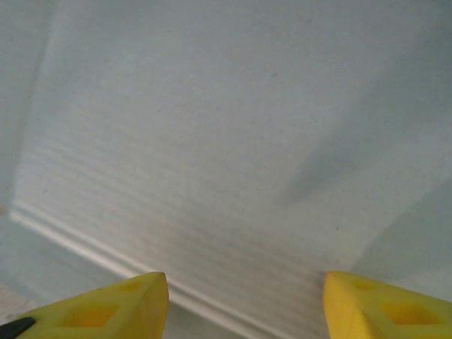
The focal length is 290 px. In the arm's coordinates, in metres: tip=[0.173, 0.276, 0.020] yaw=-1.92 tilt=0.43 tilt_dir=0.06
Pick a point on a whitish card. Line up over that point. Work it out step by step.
Whitish card: pixel (248, 146)
Spot straight below the gripper: (251, 274)
Gap right in the picture ≈ 0.000 m
Gap up in the picture ≈ 0.045 m
Picture right, in the arm's axes = (cos(yaw), sin(yaw)) = (cos(-1.92), sin(-1.92)) = (-0.342, -0.940)
Picture up, in the arm's axes = (-sin(yaw), cos(yaw)) = (0.940, -0.342)
Move = gap right × picture right + gap up × picture up = 0.000 × (-0.342, -0.940) + 0.045 × (0.940, -0.342) = (0.042, -0.015) m
Goal = tip + move = (0.173, 0.276) + (0.042, -0.015) = (0.215, 0.261) m
Length of the move = √(0.042² + (-0.015)²) = 0.045 m
Already lined up (within 0.02 m)? 0.045 ≥ 0.02, so no
